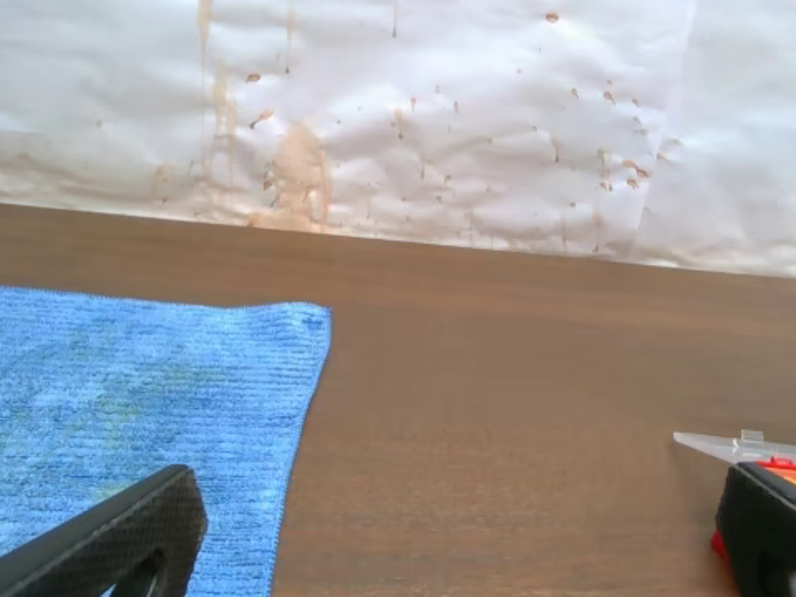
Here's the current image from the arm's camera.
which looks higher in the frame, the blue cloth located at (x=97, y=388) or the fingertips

the blue cloth located at (x=97, y=388)

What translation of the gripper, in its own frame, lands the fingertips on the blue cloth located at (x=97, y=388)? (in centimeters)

24.2 cm to the left; 13.3 cm down; 19.9 cm forward

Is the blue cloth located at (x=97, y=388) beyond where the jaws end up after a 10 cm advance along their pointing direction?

yes

